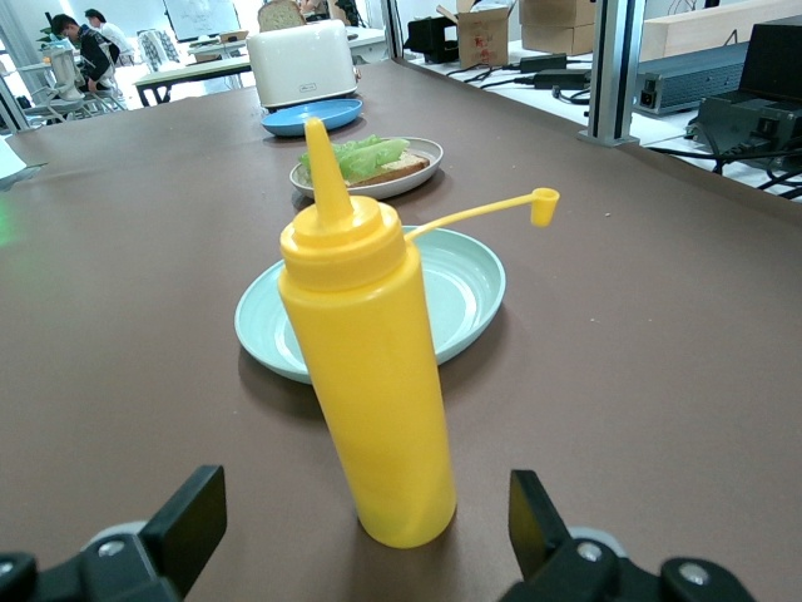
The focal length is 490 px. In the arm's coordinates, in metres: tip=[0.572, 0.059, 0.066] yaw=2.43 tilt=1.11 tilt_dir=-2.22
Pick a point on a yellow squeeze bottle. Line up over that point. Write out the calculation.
Yellow squeeze bottle: at (352, 294)
Where the gripper would land: (403, 587)
Offset right in the image ≈ 0.005 m, after correcting for the viewing angle (in raw pixels, the point is left of the landing spot)
Offset up in the image ≈ 0.015 m
Image right, in the arm's axes = (cos(yaw), sin(yaw)) = (cos(2.43), sin(2.43)) = (-0.757, 0.653)
Image up, in the arm's axes = (-sin(yaw), cos(yaw)) = (-0.653, -0.757)
Move = offset right · image right + offset up · image up = 0.005 · (-0.757, 0.653) + 0.015 · (-0.653, -0.757) = (-0.014, -0.008) m
New position = tip + move = (0.572, 0.059) + (-0.014, -0.008) = (0.558, 0.051) m
Length of the move = √((-0.014)² + (-0.008)²) = 0.016 m
Lined up before the move (within 0.02 m)? 0.016 < 0.02, so yes
